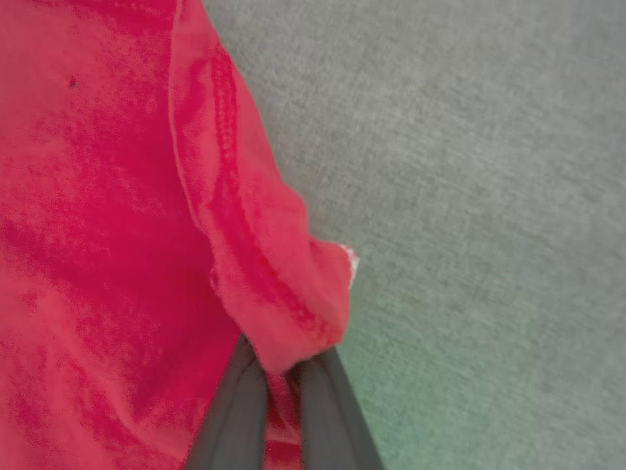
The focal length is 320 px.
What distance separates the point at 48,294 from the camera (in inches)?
4.07

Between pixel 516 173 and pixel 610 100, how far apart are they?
5.0cm

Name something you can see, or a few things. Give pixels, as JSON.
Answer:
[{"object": "red hem", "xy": [264, 261]}]

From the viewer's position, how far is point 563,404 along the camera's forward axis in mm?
129

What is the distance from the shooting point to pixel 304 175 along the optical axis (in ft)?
0.373

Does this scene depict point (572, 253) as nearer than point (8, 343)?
No

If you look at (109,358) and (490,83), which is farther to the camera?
(490,83)

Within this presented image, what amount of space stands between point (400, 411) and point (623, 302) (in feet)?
0.310

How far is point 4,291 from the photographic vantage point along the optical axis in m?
0.102

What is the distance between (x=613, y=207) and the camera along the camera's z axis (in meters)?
0.131

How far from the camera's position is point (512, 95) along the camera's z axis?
0.412ft

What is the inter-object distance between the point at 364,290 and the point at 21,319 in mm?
123

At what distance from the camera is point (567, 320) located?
0.128m

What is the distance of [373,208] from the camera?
11.7cm

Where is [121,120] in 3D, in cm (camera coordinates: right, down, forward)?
(-6.7, -4.0, 10.6)

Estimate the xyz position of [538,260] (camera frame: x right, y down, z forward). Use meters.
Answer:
(0.082, 0.009, 0.126)

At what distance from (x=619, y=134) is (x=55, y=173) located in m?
0.210
